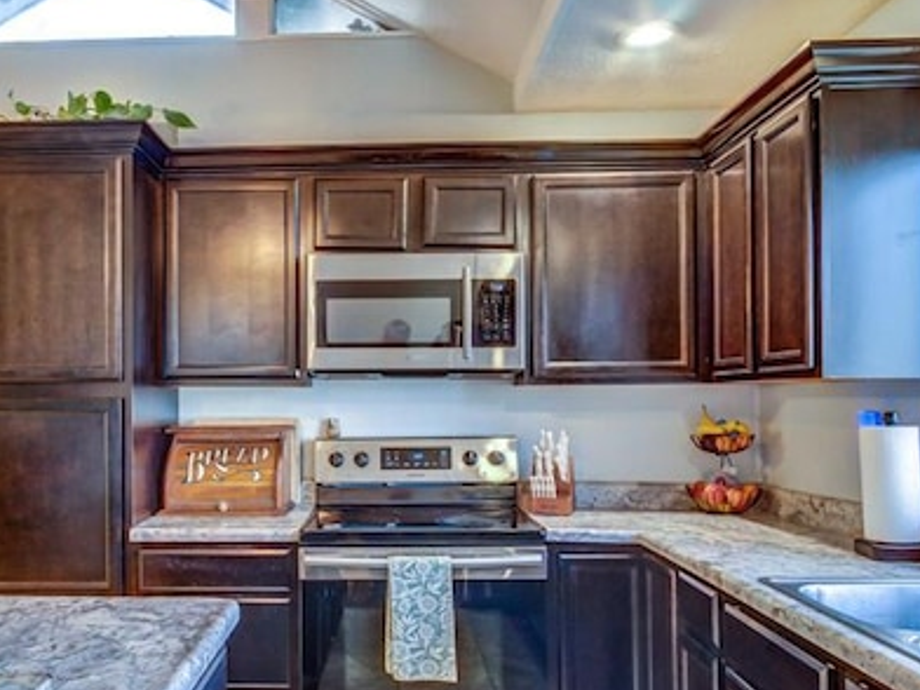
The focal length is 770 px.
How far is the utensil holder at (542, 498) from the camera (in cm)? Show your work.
Opposite edges: (518, 497), (574, 497)
Real size ≈ 20.0 cm
Size in the image = 574 - 518 = 56 px
Depth = focal length × real size / size in the image = 770 × 20.0 / 56 = 275.0 cm
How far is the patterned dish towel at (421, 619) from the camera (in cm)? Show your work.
Opposite edges: (421, 555), (421, 682)
Real size ≈ 39.1 cm
Size in the image = 682 - 555 = 127 px
Depth = focal length × real size / size in the image = 770 × 39.1 / 127 = 237.1 cm
